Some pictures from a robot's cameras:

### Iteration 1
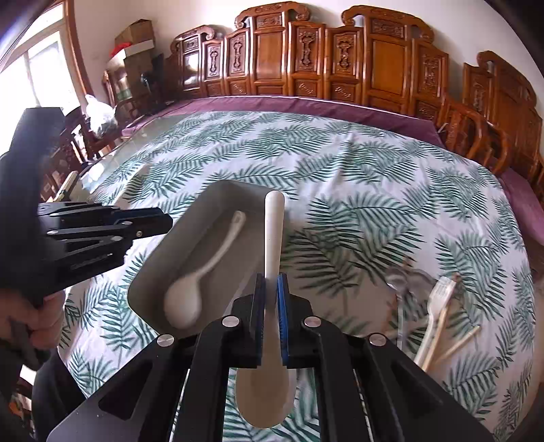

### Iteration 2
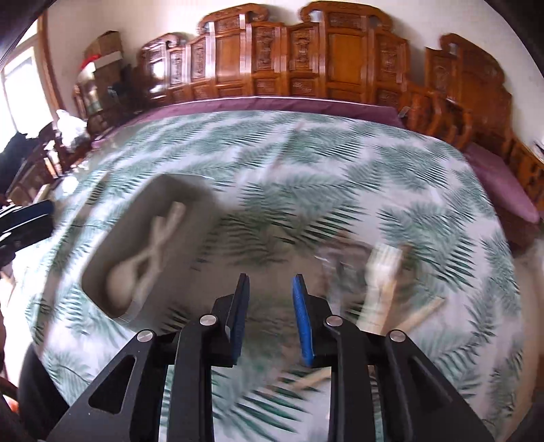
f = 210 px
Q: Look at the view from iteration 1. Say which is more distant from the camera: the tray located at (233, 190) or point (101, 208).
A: the tray located at (233, 190)
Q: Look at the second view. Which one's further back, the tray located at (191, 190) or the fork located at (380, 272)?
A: the tray
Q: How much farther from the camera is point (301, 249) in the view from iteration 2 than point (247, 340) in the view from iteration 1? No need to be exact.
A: 17 cm
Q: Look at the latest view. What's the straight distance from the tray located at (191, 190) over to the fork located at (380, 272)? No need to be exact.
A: 27 cm
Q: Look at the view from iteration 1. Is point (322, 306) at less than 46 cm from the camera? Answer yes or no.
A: yes
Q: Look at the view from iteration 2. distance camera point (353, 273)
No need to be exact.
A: 22 cm
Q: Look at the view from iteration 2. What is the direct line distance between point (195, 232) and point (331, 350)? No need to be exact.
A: 20 cm
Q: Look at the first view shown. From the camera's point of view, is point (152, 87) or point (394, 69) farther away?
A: point (152, 87)
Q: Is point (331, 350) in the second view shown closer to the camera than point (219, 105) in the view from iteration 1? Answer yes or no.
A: yes
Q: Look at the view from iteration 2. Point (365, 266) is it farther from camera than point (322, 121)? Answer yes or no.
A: no
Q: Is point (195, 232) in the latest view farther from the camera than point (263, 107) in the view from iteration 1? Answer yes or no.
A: no
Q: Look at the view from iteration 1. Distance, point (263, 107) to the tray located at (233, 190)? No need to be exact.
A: 85 cm
